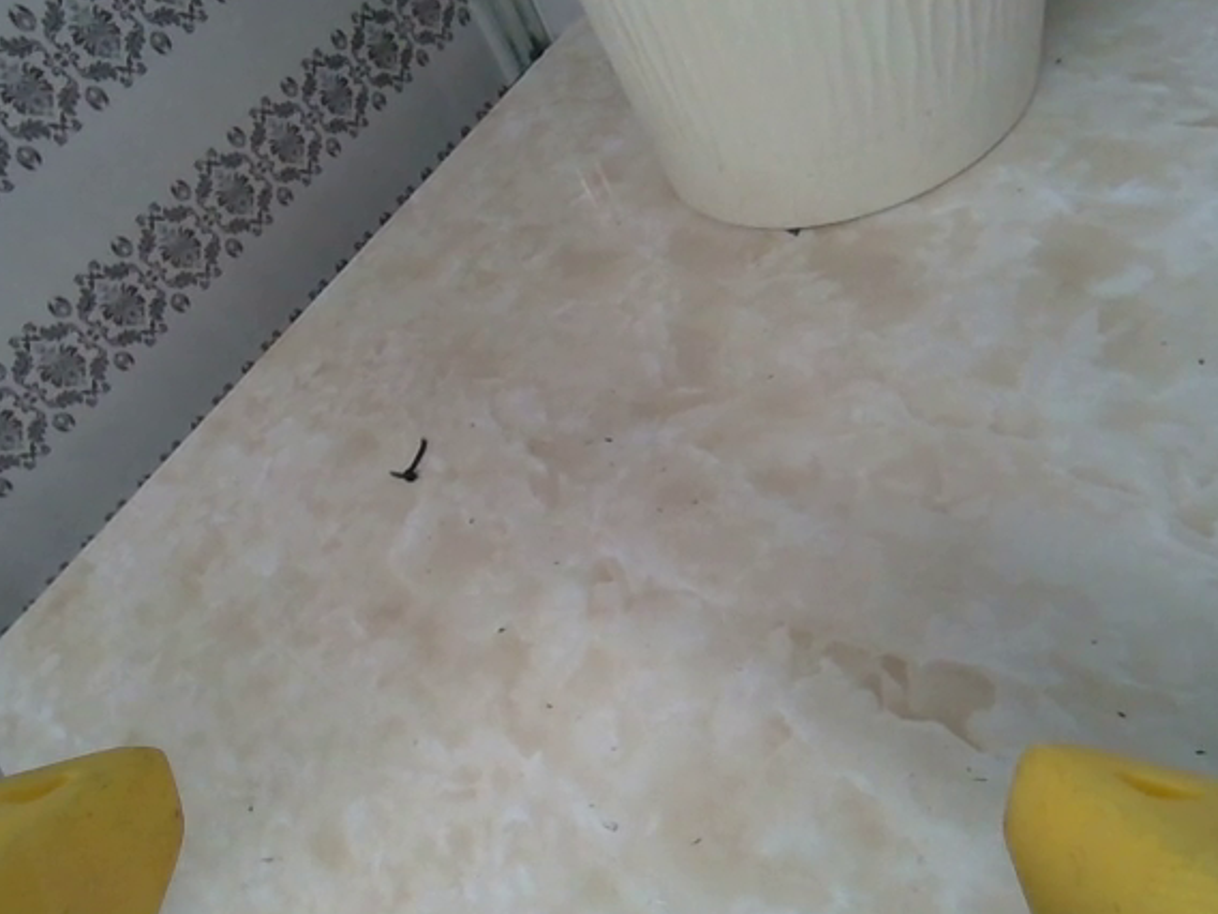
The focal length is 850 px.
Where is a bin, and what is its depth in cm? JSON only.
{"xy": [822, 54], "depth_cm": 37.5}
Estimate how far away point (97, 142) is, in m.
0.565
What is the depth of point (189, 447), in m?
0.589
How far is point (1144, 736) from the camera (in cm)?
26.4
